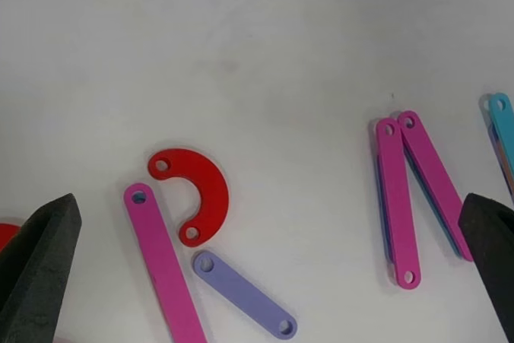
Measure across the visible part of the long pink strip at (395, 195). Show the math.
Real span ≈ 13.0 cm
Edge pixels: (385, 119), (408, 289)
Apparent span = sqrt((408 - 385)^2 + (289 - 119)^2) = 172 px
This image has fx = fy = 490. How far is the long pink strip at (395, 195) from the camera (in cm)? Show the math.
Depth = focal length * real span / apparent span = 490 * 13.0 / 172 = 37.0 cm
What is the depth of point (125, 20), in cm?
34.2
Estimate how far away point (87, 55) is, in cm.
33.3
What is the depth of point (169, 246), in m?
0.33
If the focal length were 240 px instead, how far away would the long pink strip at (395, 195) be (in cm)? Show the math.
Depth = focal length * real span / apparent span = 240 * 13.0 / 172 = 18.1 cm
